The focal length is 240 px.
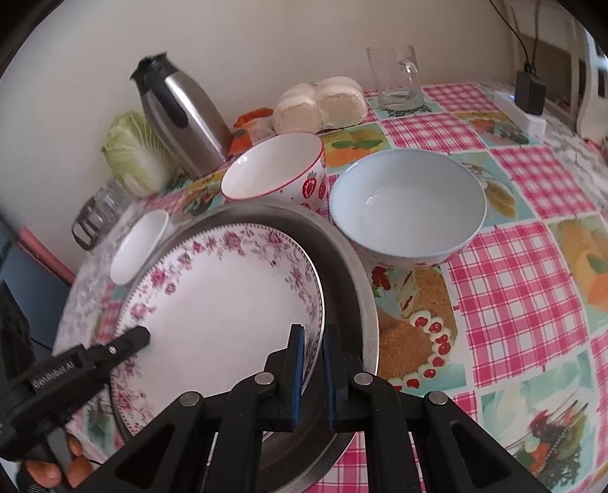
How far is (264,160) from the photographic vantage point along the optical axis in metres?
0.27

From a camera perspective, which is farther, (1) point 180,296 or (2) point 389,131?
(2) point 389,131

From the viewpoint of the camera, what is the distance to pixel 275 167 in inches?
10.75

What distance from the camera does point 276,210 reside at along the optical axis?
18.5cm

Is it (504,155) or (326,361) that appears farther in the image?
(504,155)

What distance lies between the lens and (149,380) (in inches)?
5.81

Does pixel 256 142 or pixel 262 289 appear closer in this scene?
pixel 262 289

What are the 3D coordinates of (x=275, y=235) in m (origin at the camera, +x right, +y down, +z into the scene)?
(-0.020, -0.008, 0.171)

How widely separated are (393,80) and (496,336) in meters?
0.38

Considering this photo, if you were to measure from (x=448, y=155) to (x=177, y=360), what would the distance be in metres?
0.35

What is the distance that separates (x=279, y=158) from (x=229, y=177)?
63 millimetres

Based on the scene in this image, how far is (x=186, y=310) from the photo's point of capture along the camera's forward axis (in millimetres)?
190

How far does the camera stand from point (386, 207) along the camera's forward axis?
0.19m

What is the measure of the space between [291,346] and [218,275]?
0.400ft

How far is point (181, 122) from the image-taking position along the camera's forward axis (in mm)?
313

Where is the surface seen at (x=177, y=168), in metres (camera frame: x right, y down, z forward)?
(-0.310, -0.199, 0.520)

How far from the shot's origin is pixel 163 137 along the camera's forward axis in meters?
0.37

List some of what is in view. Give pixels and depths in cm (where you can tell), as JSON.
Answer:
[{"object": "strawberry bowl", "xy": [278, 170], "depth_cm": 27.3}, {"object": "glass mug", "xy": [396, 78]}, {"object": "checked tablecloth", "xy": [523, 273]}, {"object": "power strip", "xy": [522, 116]}, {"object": "plain white bowl", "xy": [138, 246], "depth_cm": 29.2}, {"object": "steel thermos", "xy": [183, 115], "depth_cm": 30.8}]
